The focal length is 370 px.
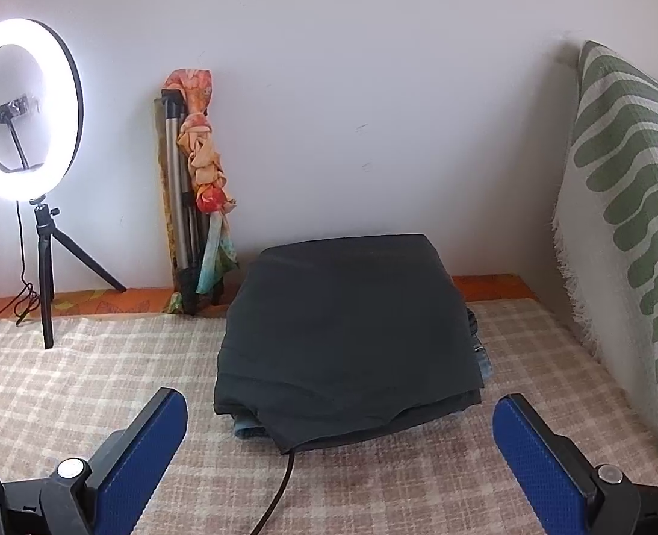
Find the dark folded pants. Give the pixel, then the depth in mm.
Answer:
(352, 335), 354 mm

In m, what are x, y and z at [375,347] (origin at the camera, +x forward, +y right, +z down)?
(0.340, 0.043, 0.075)

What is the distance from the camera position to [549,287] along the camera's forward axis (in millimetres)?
616

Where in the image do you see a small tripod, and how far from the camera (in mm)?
[46,258], 412 mm

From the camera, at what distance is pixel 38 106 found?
35.6cm

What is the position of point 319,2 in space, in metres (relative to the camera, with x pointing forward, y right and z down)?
(0.371, -0.013, -0.326)

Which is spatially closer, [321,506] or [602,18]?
[321,506]

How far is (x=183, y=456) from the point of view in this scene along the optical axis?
10.94 inches

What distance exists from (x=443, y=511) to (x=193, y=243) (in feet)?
1.319

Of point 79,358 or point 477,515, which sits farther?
point 79,358

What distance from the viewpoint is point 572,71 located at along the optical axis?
0.419 m

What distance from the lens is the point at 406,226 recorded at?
0.538 metres

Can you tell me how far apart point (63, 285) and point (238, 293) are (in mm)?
390

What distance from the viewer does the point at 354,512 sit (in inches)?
9.36

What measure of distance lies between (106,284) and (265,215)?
0.298 metres

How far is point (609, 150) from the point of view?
349 millimetres

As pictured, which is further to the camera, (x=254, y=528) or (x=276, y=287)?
(x=276, y=287)

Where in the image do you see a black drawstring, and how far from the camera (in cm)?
(256, 529), 22.1 cm

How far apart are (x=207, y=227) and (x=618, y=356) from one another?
1.756ft

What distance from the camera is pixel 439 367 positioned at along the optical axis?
0.303 m
